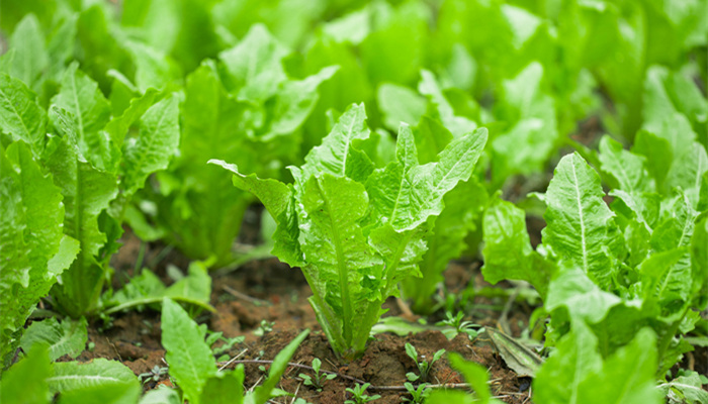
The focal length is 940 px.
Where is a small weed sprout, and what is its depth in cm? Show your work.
Location: (460, 324)
Opposite edges: (445, 315), (478, 332)
Size in the image = √((478 - 445)² + (332 - 315)²) = 37 px
Physical size ≈ 2.9 cm
Depth = focal length × physical size / size in the image = 940 × 2.9 / 37 = 73.7 cm
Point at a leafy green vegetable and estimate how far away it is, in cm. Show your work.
Location: (359, 220)
Opposite edges: (311, 303), (410, 129)
Size in the image = √((410 - 311)² + (303 - 129)²) = 200 px
Physical size ≈ 14.0 cm
Depth = focal length × physical size / size in the image = 940 × 14.0 / 200 = 65.8 cm
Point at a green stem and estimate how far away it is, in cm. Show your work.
Location: (669, 338)
Opposite edges: (657, 375), (686, 307)
Size in the image = √((686 - 657)² + (375 - 307)²) = 74 px
Physical size ≈ 4.9 cm
Depth = focal length × physical size / size in the image = 940 × 4.9 / 74 = 62.2 cm
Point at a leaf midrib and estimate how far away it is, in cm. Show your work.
Location: (581, 218)
Opposite edges: (573, 163), (587, 273)
Size in the image = √((587 - 573)² + (273 - 163)²) = 111 px
Physical size ≈ 7.7 cm
Depth = focal length × physical size / size in the image = 940 × 7.7 / 111 = 65.2 cm
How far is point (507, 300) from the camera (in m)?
0.813
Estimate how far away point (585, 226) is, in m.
0.657
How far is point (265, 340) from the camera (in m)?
0.723
